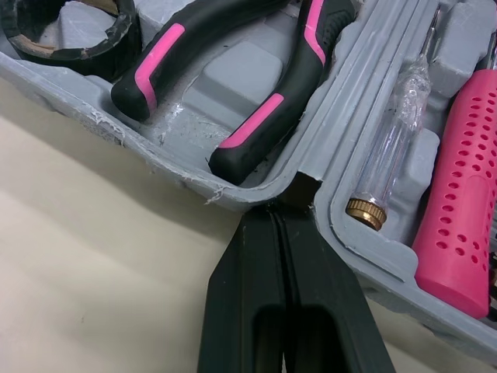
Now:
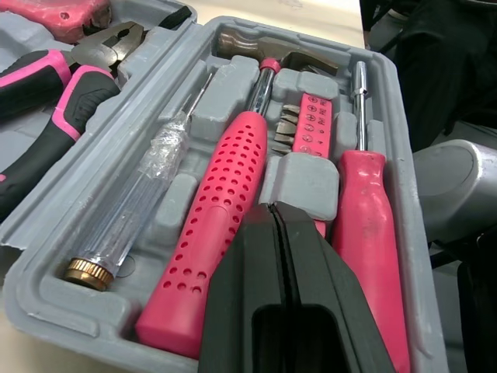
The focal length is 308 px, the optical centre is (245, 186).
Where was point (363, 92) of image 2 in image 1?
out of view
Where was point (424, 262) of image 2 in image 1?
out of view
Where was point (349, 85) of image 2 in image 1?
out of view
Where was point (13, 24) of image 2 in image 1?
out of view
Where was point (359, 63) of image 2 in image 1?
out of view
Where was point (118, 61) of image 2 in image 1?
out of view
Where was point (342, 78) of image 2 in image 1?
out of view
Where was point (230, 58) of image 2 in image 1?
out of view
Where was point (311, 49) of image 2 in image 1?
out of view
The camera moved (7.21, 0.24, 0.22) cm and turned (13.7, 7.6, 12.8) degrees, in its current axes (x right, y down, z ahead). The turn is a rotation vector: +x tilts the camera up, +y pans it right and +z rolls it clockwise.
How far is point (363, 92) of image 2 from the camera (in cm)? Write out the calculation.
Same point in image 1: out of view, so can't triangulate
Estimated depth: about 17.4 cm
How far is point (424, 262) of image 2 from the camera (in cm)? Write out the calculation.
Same point in image 1: out of view, so can't triangulate
Estimated depth: about 10.3 cm
